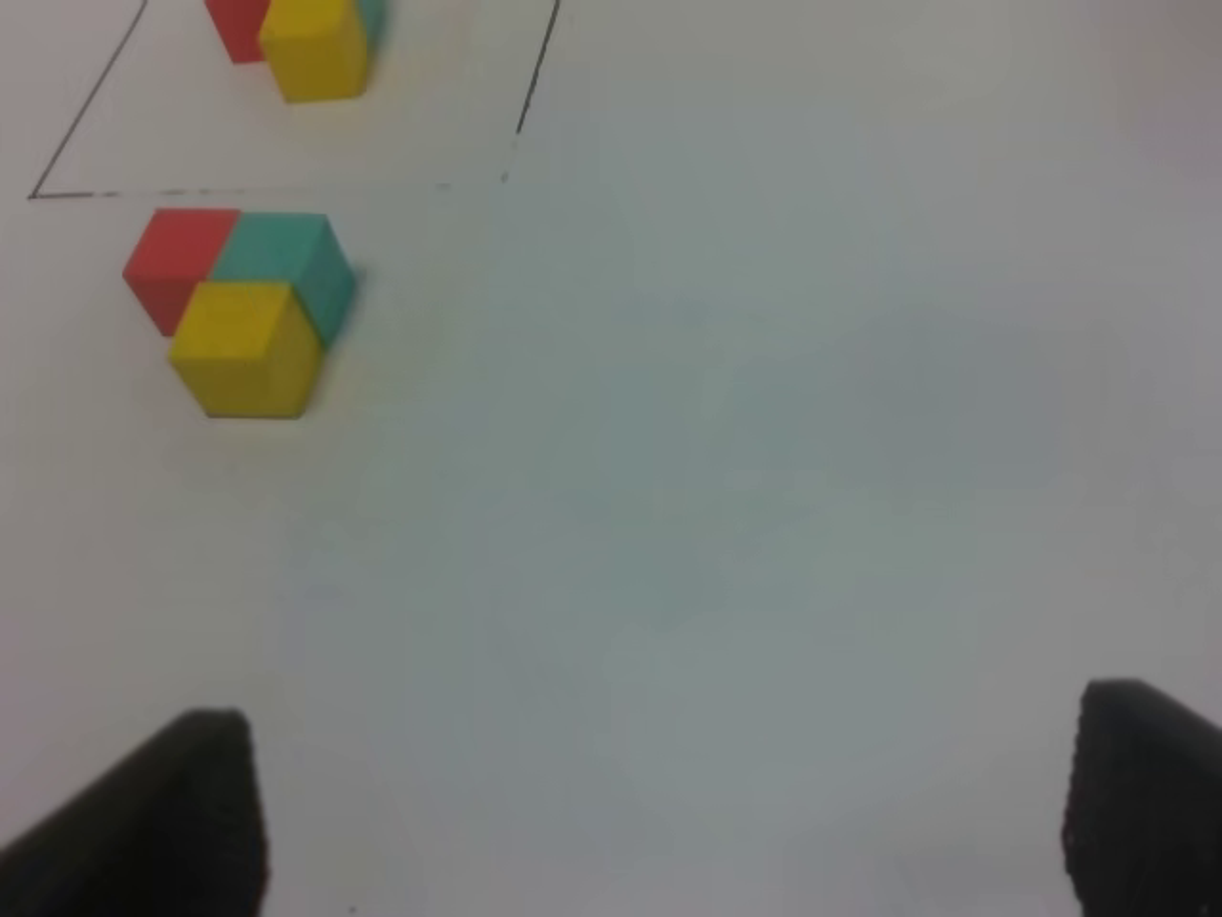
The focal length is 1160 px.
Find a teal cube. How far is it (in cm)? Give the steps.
Pixel: (273, 247)
Edge pixels: (234, 227), (352, 297)
Apparent span = sqrt((352 - 234)^2 + (297 - 227)^2) = 137 px
Physical span ≈ 5.2 cm
Distance from the camera = focal length * physical span / apparent span = 1160 * 5.2 / 137 = 44.0 cm
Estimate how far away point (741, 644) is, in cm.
36.8
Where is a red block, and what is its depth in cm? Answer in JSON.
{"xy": [180, 247], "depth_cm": 44.9}
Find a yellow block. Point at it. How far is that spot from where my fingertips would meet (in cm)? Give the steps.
Where the fingertips would meet: pixel (638, 749), depth ≈ 12.0 cm
Yellow block: pixel (243, 352), depth ≈ 41.4 cm
Ahead = object depth - fingertip depth = 41.4 - 12.0 = 29.4 cm
Right of the fingertips ≈ -13.4 cm
Down from the fingertips ≈ -6.8 cm
Total distance = sqrt(ahead^2 + right^2 + down^2) = sqrt(29.4^2 + (-13.4)^2 + (-6.8)^2) = 33.0 cm
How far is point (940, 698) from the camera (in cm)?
35.1
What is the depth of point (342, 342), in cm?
46.4
